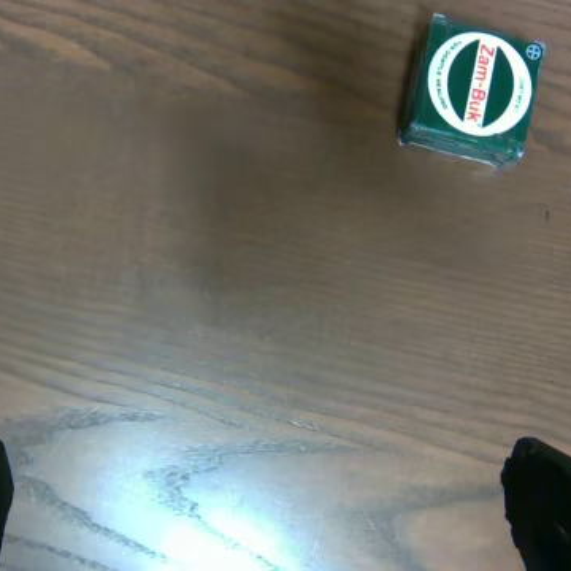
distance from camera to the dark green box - 0.266 meters
